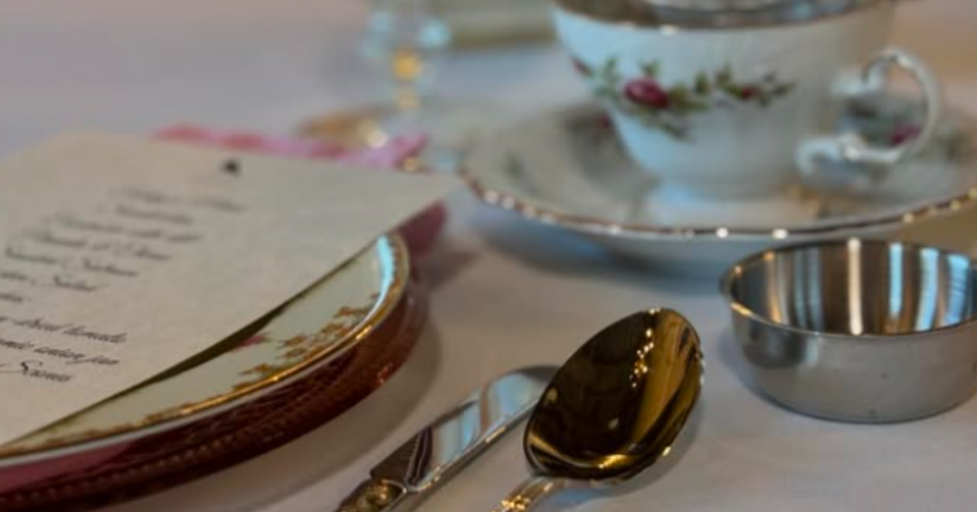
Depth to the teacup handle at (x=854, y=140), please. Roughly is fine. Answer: 51 cm.
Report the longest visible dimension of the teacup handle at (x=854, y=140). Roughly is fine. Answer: 4 cm.
